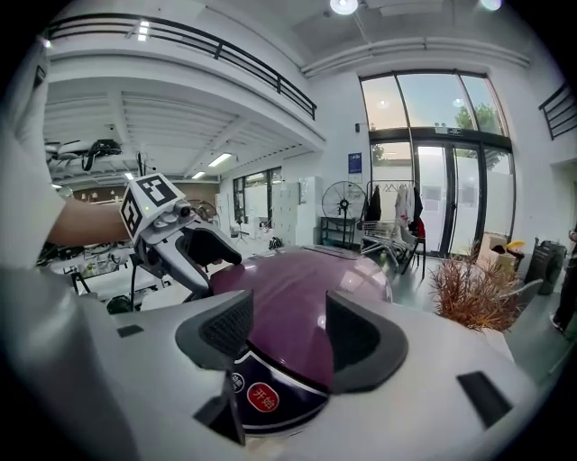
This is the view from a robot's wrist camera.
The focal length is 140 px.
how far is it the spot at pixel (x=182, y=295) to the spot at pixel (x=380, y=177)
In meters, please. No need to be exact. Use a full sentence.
Taking depth into account, the spot at pixel (x=182, y=295) and the spot at pixel (x=380, y=177) are 3.5 m apart.

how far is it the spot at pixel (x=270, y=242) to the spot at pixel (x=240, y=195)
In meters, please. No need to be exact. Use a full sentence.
Taking depth into account, the spot at pixel (x=270, y=242) and the spot at pixel (x=240, y=195) are 2.9 m apart.

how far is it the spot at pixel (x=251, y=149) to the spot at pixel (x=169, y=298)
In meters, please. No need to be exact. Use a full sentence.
Taking depth into account, the spot at pixel (x=251, y=149) and the spot at pixel (x=169, y=298) are 4.0 m apart.

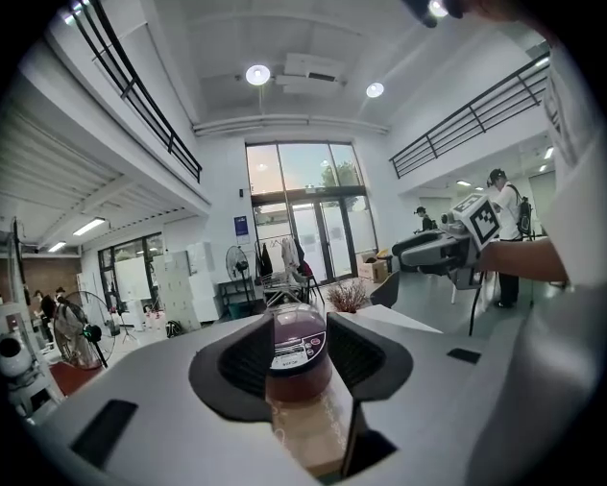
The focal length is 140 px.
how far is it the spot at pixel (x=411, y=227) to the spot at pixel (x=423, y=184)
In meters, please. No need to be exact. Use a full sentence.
Taking depth into account, the spot at pixel (x=411, y=227) and the spot at pixel (x=423, y=184) are 1.5 m apart.

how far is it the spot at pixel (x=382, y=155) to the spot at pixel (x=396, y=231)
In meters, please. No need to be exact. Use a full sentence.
Taking depth into account, the spot at pixel (x=382, y=155) and the spot at pixel (x=396, y=231) are 2.8 m apart.

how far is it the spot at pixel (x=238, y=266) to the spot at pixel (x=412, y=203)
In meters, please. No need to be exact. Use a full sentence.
Taking depth into account, the spot at pixel (x=238, y=266) and the spot at pixel (x=412, y=203) are 5.8 m apart.

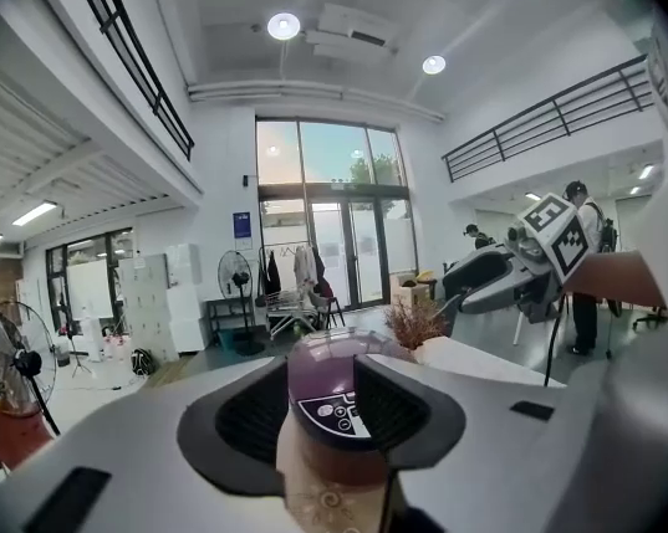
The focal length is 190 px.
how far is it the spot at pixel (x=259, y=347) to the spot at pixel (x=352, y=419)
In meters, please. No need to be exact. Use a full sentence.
Taking depth into account, the spot at pixel (x=259, y=347) and the spot at pixel (x=352, y=419) are 2.7 m apart.

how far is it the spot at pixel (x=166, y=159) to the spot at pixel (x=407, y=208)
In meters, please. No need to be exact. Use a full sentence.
Taking depth into account, the spot at pixel (x=166, y=159) and the spot at pixel (x=407, y=208) are 4.7 m apart.

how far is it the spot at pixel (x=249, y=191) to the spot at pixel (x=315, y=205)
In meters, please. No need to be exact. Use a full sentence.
Taking depth into account, the spot at pixel (x=249, y=191) and the spot at pixel (x=315, y=205) are 1.3 m apart.

